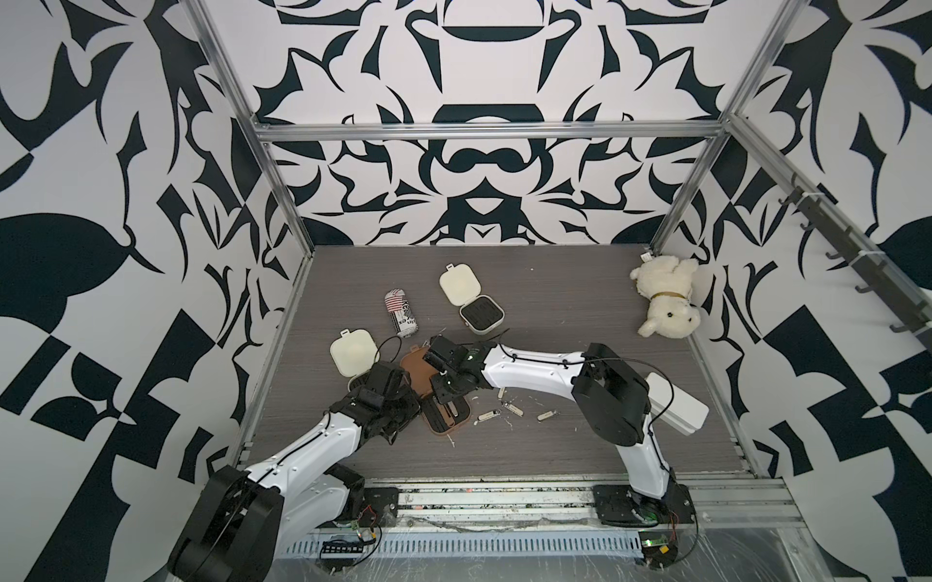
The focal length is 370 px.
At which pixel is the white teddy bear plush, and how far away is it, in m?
(667, 281), 1.030 m
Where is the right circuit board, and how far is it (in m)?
(659, 551), 0.716 m
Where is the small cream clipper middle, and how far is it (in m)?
(519, 411), 0.880 m
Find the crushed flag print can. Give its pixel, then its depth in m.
(406, 322), 1.000 m
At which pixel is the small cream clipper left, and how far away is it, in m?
(490, 415), 0.877 m
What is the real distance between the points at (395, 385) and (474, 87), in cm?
70.5
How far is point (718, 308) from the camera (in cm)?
96.7
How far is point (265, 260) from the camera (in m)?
1.036
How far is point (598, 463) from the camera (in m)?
0.808
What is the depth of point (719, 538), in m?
0.724
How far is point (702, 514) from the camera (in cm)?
74.3
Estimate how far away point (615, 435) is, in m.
0.517
